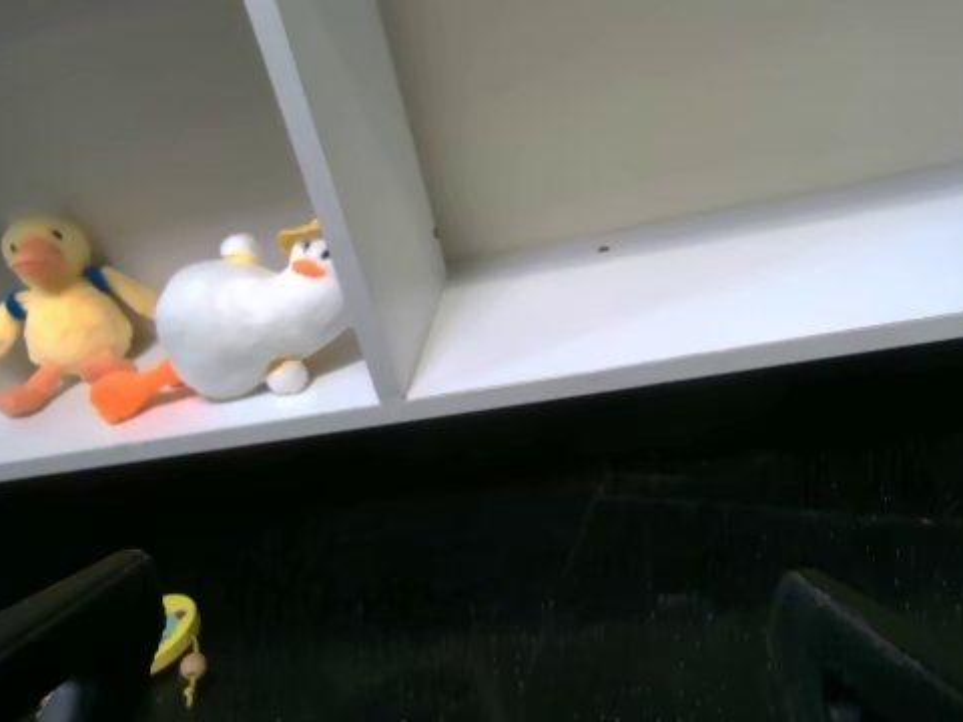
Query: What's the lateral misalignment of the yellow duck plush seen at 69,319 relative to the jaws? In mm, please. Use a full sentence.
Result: The left/right displacement of the yellow duck plush seen at 69,319 relative to the tool tip is 272 millimetres left.
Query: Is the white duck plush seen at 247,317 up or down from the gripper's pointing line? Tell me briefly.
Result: You'd move down.
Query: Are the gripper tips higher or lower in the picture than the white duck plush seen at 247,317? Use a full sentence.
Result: In the picture, the gripper tips appear lower than the white duck plush seen at 247,317.
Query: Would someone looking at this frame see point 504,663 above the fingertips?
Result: No.
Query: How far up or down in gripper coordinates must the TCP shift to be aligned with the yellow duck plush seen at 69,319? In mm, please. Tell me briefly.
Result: Go 102 millimetres down.
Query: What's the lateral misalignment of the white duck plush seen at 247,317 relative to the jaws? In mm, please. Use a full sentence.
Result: The left/right displacement of the white duck plush seen at 247,317 relative to the tool tip is 122 millimetres left.
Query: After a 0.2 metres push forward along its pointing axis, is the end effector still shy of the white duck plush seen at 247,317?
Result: Yes.
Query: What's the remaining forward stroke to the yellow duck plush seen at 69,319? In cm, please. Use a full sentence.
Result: Projected onto the approach axis, the distance from the fingertips to the yellow duck plush seen at 69,319 comes to 31.5 centimetres.
